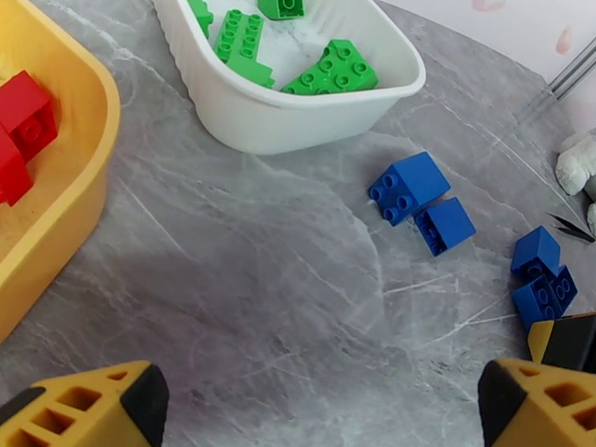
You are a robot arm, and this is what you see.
Which way, right or left, must a person slide the red lego near 22,105 in this image to put it in line with the gripper? Answer: right
Would a person carrying the red lego near 22,105 over to the blue brick near 412,183 have to move it toward the right or the left side of the photo? Answer: right
Is the tool center point of the end effector to the right of the yellow dish near 33,235? True or false? Answer: true
